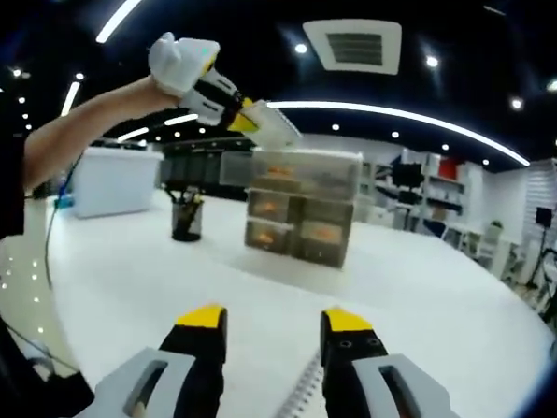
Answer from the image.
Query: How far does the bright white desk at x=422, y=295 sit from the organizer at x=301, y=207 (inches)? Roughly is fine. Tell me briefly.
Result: 12 inches
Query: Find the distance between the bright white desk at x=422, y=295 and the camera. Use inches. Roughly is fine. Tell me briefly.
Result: It's about 11 inches away.
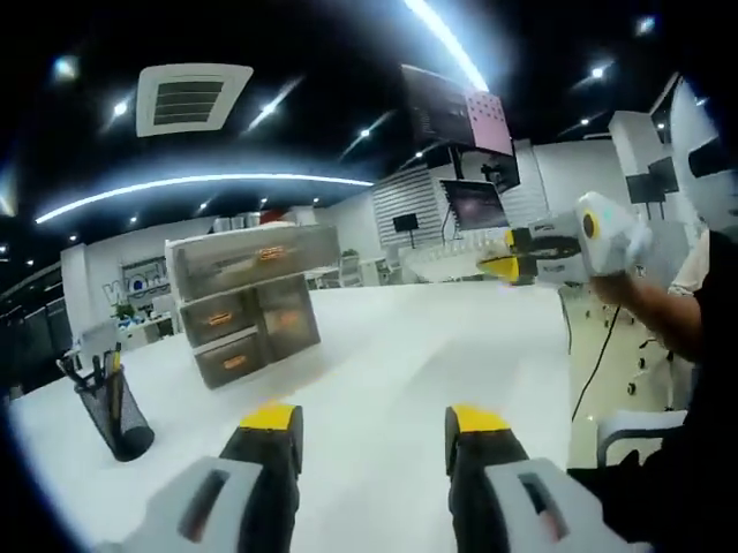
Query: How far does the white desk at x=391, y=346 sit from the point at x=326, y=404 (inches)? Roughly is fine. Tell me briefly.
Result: 7 inches
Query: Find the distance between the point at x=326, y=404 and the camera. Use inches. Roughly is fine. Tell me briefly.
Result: It's about 10 inches away.
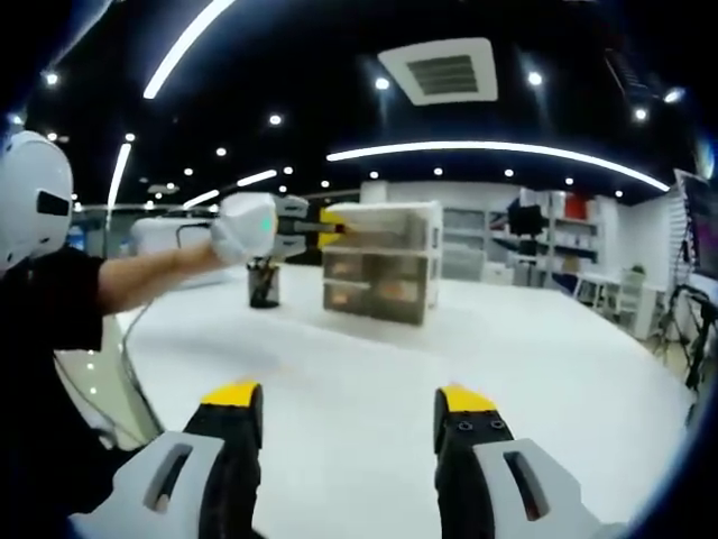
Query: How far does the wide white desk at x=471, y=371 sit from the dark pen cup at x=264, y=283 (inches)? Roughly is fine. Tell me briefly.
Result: 18 inches
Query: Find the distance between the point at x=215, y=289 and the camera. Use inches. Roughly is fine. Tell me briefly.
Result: It's about 29 inches away.
